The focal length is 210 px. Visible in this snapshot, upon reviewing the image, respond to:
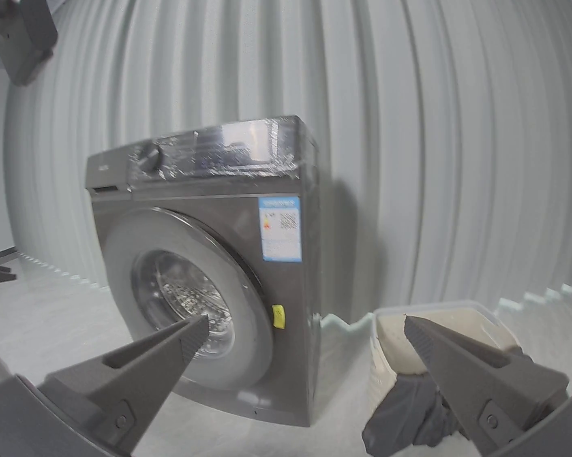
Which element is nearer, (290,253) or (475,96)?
(290,253)

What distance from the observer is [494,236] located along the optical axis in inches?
30.23

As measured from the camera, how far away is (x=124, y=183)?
15.82 inches

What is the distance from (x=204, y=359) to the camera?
1.624 feet

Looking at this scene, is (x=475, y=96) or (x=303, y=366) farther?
(x=475, y=96)

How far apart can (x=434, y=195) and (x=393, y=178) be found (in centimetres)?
20.8

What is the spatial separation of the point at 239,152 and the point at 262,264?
19.9cm

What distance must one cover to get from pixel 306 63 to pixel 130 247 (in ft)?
2.890

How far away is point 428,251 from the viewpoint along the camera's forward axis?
2.812 feet

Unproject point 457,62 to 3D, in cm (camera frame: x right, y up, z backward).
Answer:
(79.4, 77.2, -61.6)

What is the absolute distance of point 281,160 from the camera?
317 mm

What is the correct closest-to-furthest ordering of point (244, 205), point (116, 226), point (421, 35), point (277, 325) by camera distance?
point (244, 205) < point (277, 325) < point (116, 226) < point (421, 35)

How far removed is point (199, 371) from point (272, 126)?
626mm

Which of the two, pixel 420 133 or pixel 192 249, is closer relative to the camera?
pixel 192 249

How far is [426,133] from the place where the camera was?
746 mm

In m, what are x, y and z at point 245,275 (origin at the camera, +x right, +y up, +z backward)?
(-0.069, -0.080, -0.355)

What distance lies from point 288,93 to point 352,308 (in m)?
1.015

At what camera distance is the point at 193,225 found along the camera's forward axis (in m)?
0.353

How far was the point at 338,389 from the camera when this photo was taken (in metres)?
0.663

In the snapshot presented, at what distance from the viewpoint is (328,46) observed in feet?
2.373

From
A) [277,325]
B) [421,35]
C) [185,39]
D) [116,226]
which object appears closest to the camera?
[277,325]

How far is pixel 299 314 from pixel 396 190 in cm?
69.6

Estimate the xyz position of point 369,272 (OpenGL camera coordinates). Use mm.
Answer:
(383, -205, -921)
